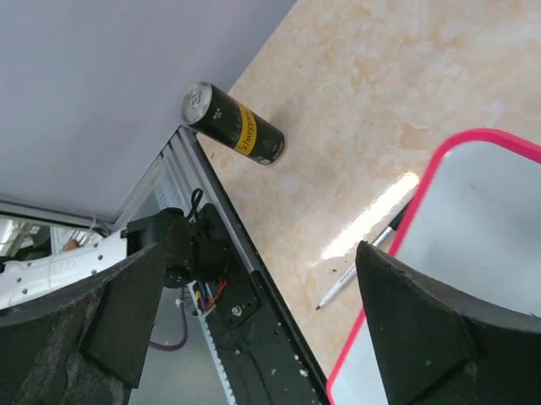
Next: point (109, 83) or point (221, 333), which is closer to the camera? Reply in plain English.

Closer: point (221, 333)

Straight-line distance, point (221, 333) to point (341, 279)? Reply in plain English.

Roughly 20.2 centimetres in a straight line.

How far does point (411, 256) lie from the point of view of this shot? Reply in plain English.

About 20.3 centimetres from the camera.

How far would I have to move to get from point (428, 114) to point (238, 126) in a straight line? Reply in plain English.

Around 21.7 centimetres.

Of point (428, 114) and point (347, 28), which one is farther from the camera? Reply in plain English.

Point (347, 28) sits farther back.

how about point (238, 126), is it farther than 20 centimetres from the camera

Yes

Depth to point (341, 279), please. Reply in plain English.

Depth: 37.8 centimetres.

